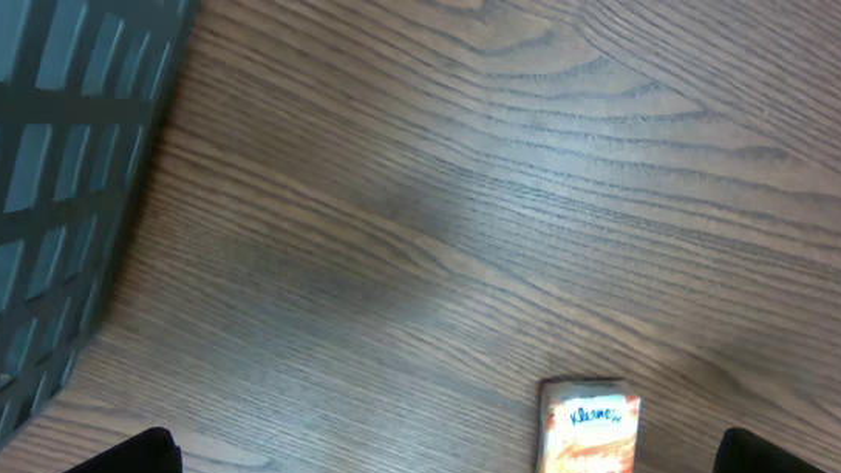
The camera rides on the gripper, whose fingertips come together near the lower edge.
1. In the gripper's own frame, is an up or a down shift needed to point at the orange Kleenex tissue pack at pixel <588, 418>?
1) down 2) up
1
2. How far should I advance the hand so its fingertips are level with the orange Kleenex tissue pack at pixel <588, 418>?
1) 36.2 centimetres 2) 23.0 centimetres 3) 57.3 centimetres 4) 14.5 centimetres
4
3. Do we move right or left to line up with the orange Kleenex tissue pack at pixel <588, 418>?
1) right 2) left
1
